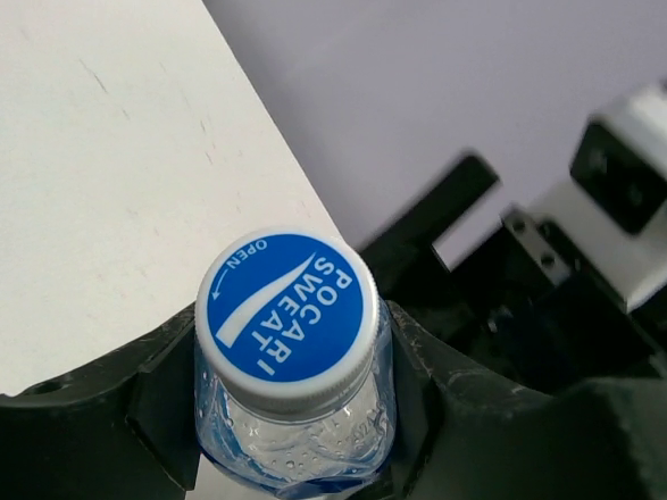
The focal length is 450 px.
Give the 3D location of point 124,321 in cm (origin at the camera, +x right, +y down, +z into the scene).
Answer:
(-16.7, 5.7, 34.6)

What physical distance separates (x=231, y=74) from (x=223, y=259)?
59.4cm

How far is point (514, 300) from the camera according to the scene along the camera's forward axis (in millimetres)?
208

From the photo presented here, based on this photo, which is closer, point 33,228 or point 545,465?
point 545,465

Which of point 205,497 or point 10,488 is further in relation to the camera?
point 205,497

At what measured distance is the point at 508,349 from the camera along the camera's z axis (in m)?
0.20

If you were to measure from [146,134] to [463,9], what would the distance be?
1.445ft

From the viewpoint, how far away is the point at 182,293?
1.326 feet

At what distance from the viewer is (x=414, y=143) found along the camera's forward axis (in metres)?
0.68

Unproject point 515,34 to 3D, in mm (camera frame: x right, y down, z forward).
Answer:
(235, -279, 590)

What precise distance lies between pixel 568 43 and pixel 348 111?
0.30 metres

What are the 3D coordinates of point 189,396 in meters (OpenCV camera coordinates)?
(-0.036, 0.037, 0.109)

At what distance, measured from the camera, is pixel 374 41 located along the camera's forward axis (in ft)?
2.12

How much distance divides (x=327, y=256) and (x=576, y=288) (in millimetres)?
126

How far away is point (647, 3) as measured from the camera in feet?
1.76

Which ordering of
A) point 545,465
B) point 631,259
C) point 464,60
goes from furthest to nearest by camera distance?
point 464,60
point 631,259
point 545,465

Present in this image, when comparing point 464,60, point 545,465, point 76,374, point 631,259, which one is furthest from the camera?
point 464,60

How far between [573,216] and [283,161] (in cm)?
49.9

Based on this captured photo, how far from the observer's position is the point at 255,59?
0.71 metres

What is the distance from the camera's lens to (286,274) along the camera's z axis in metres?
0.11

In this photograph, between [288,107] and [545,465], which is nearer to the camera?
[545,465]

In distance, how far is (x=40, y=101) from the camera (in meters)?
0.36

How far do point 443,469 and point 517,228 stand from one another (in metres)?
0.16
